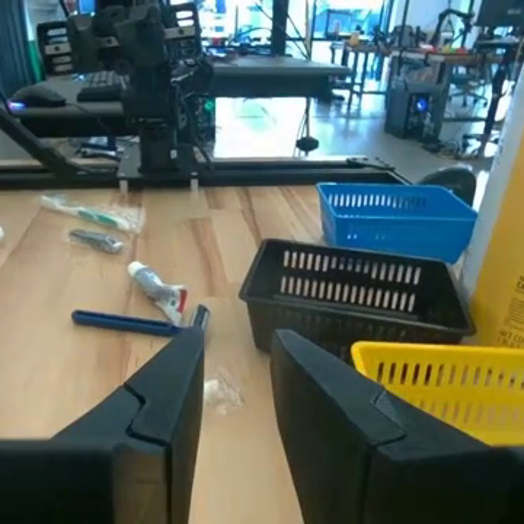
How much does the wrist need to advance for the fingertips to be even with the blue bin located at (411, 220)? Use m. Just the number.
0.38
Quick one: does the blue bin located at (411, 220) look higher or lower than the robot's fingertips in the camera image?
higher
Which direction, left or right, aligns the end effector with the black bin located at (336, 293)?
right
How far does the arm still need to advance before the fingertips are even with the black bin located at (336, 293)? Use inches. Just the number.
12
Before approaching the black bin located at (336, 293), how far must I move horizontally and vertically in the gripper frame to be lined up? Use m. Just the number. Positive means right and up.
(0.11, -0.12)
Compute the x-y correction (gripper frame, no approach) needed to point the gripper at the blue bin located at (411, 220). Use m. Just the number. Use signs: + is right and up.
(0.20, -0.07)
